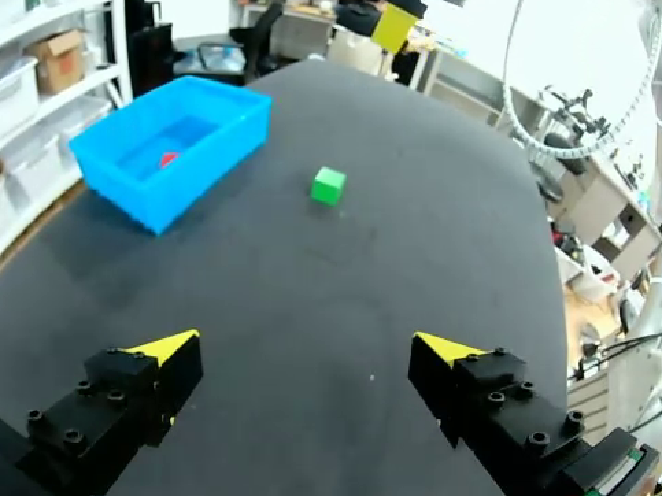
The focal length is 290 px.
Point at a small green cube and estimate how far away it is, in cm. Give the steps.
Pixel: (328, 185)
Endpoints: (323, 202), (333, 170)
Span in the image = sqrt((333 - 323)^2 + (202 - 170)^2) = 34 px
True span ≈ 3.9 cm
Distance = focal length * true span / span in the image = 290 * 3.9 / 34 = 33.3 cm
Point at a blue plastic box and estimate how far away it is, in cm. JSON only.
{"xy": [209, 121], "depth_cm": 42.2}
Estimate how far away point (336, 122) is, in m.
0.493
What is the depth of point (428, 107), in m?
0.651
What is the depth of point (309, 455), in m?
0.166
